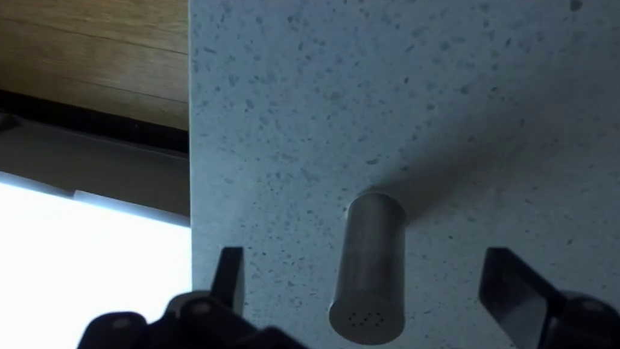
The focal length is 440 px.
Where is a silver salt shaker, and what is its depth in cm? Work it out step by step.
Location: (373, 258)
Edges: (339, 267), (404, 268)
Apparent size = √((404 - 339)² + (268 - 267)²) = 65 px
Real size ≈ 3.0 cm
Distance from the camera = focal length × real size / apparent size = 440 × 3.0 / 65 = 20.3 cm
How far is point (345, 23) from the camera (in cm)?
20.1
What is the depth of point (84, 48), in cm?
132.8
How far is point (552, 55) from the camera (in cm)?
19.0
